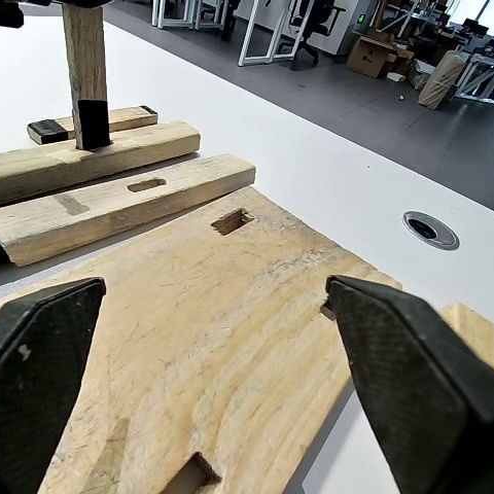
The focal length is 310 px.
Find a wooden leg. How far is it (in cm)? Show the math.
Location: (82, 23)
Endpoints: (70, 77), (105, 75)
Size in the image = √((105 − 70)² + (77 − 75)²) = 35 px
Actual size ≈ 2.3 cm
Depth = focal length × actual size / size in the image = 310 × 2.3 / 35 = 20.4 cm
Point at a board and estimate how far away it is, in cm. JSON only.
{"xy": [39, 228], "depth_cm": 17.7}
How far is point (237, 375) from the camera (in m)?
0.14
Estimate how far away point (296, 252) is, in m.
0.21
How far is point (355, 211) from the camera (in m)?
0.32
